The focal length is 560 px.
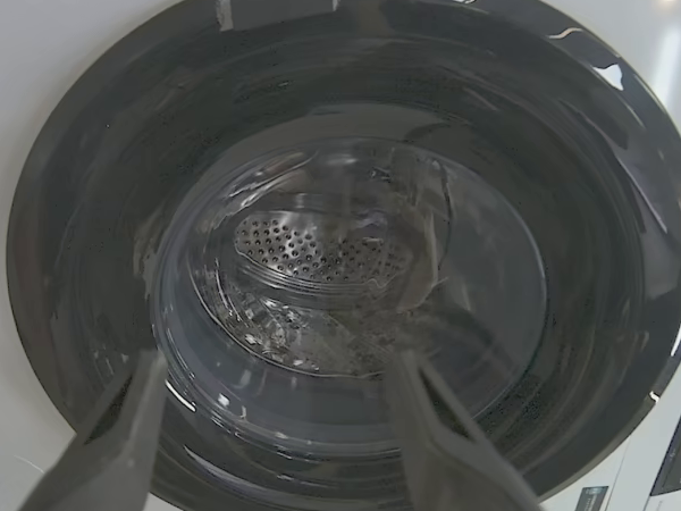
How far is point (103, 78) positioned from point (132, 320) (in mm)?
187

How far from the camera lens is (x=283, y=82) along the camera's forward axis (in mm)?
313

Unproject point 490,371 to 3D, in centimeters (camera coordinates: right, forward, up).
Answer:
(11.8, 44.9, -9.4)

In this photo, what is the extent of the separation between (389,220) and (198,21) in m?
0.191

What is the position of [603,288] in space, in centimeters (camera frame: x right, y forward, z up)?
(17.1, 37.8, -2.3)

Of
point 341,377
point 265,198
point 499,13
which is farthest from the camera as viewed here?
point 341,377

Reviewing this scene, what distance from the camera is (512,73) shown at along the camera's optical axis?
31.3 centimetres

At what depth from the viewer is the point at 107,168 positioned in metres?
0.334

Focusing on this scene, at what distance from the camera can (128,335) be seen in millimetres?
412

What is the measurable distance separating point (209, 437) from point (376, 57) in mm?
337

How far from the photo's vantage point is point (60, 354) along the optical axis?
40.3cm

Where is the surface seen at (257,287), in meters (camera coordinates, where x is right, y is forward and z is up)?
(-0.071, 0.444, -0.027)

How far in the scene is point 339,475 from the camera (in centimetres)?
48.9

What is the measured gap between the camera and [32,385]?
470 mm

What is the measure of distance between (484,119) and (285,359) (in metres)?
0.265

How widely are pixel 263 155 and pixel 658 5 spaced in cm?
23.5

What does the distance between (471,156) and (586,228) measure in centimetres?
8.7

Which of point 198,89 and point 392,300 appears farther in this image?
point 392,300

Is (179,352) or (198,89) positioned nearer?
(198,89)

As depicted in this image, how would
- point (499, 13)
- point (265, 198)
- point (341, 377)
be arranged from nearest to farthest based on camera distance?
point (499, 13) < point (265, 198) < point (341, 377)

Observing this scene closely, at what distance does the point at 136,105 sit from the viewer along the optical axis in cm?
31.1

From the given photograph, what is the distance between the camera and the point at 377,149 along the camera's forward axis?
1.186 ft

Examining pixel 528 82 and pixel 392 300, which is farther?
pixel 392 300
